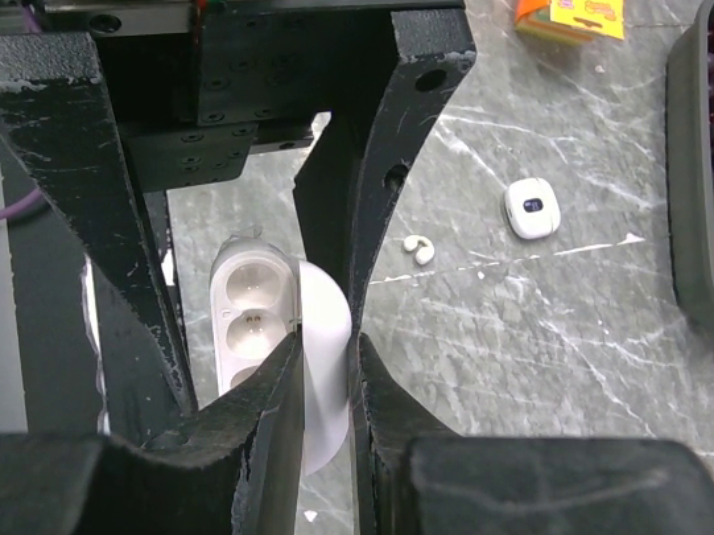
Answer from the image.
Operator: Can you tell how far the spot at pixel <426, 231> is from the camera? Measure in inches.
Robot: Around 18.1 inches.
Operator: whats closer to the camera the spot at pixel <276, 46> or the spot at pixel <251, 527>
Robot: The spot at pixel <251, 527>.
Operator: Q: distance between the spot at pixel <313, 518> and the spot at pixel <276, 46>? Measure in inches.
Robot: Around 14.5 inches.
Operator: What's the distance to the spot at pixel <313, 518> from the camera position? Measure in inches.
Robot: Around 15.5 inches.
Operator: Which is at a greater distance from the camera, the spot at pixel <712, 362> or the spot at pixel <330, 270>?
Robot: The spot at pixel <712, 362>.
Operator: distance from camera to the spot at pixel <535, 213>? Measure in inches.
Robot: Around 18.1 inches.
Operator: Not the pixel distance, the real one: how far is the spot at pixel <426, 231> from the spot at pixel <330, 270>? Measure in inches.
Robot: Around 11.5 inches.
